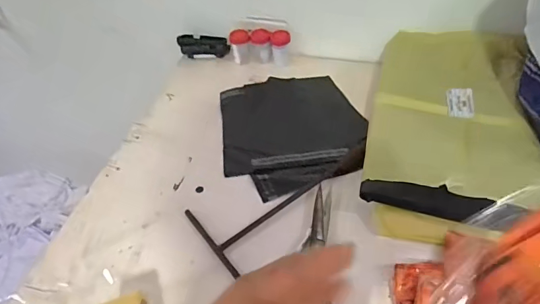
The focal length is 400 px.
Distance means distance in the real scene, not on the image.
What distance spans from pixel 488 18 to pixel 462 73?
0.130m

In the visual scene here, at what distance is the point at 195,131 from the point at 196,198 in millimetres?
158

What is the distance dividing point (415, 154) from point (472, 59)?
0.269 m

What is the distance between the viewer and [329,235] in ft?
1.931

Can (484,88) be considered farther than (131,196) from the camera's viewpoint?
Yes

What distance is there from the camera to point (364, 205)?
2.033 ft

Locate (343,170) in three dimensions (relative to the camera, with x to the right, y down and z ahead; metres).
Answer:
(0.123, 0.031, 0.675)

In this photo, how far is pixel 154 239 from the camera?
0.609 metres

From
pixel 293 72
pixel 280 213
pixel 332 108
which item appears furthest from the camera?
pixel 293 72

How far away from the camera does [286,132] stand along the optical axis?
744 mm

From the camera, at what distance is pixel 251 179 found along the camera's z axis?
682mm

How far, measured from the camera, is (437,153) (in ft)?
2.008

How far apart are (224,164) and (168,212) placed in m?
0.127

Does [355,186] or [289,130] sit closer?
[355,186]

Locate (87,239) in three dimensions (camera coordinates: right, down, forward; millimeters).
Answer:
(-281, 135, 622)

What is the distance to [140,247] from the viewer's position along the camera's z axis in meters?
0.601

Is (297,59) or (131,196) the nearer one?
(131,196)

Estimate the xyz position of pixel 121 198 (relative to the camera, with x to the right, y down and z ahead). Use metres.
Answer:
(-0.243, 0.076, 0.663)

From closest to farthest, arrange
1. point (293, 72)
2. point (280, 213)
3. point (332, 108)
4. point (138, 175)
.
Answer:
point (280, 213) < point (138, 175) < point (332, 108) < point (293, 72)

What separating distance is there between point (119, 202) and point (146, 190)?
0.156ft

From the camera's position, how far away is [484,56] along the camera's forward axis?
2.437 feet

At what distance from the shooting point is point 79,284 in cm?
56.3

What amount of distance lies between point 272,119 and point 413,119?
0.816ft
